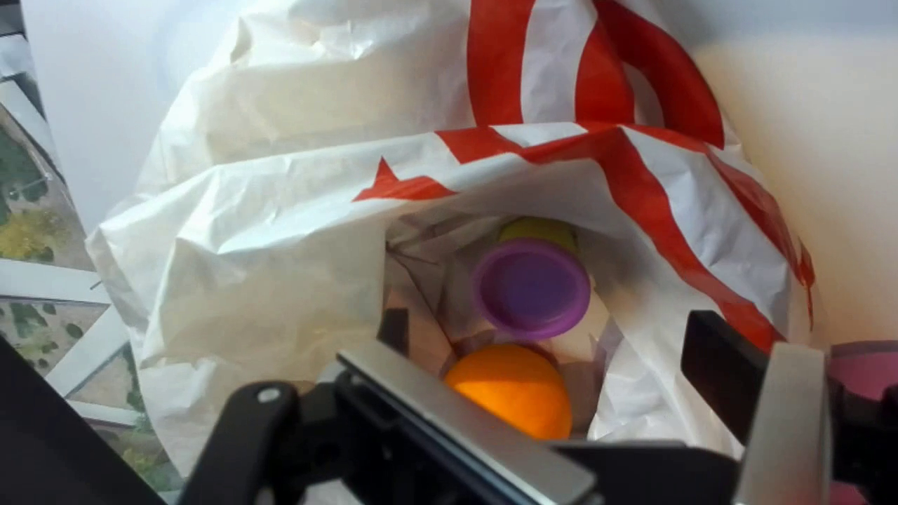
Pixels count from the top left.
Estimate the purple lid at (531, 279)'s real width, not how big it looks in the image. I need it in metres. Roughly 0.047 m.
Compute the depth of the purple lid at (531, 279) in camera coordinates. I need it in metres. Roughly 0.211 m from the viewpoint.
